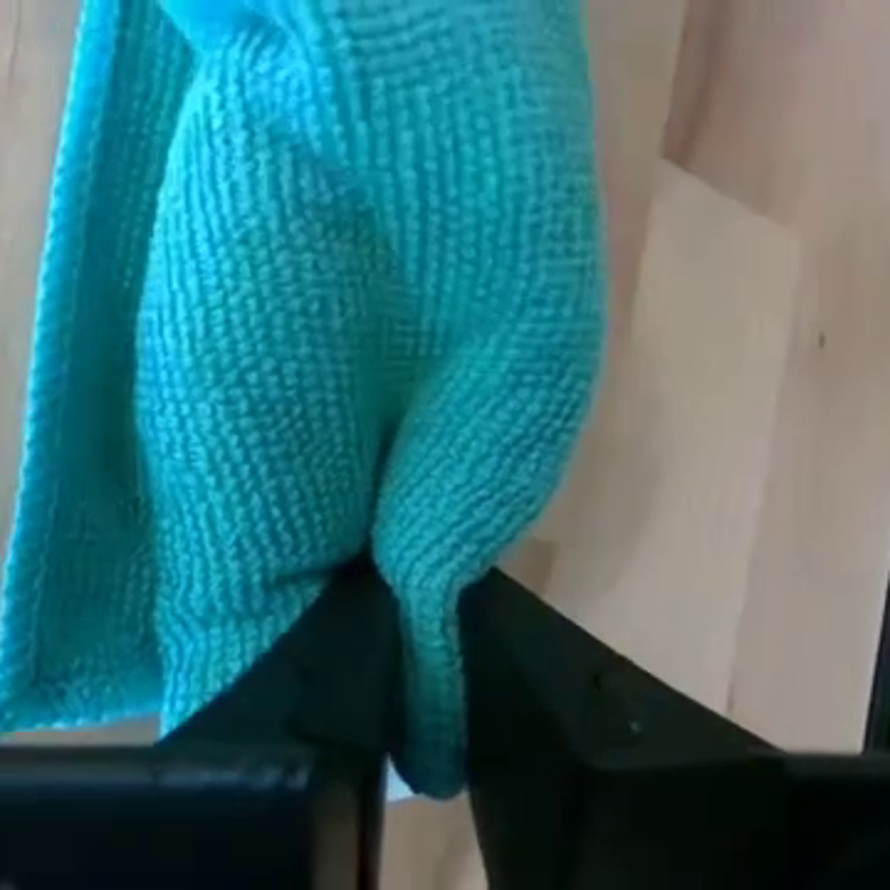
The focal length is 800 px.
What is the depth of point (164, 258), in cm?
10.0
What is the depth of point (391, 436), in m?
0.106
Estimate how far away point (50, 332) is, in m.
0.107
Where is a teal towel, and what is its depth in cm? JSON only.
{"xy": [320, 292], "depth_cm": 9.8}
